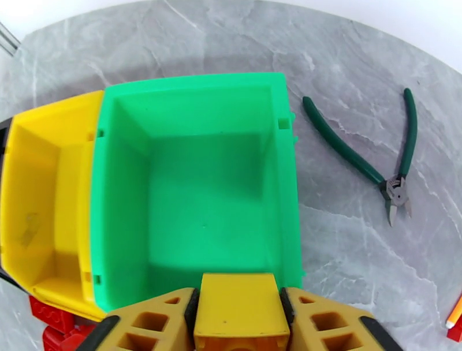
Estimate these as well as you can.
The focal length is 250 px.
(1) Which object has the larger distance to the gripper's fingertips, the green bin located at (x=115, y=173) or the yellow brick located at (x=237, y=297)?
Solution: the green bin
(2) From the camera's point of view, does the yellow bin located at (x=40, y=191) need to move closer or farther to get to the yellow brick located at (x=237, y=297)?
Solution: closer
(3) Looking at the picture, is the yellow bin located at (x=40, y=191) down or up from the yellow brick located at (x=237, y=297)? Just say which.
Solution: up
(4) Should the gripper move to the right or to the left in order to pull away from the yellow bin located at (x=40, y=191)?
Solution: right
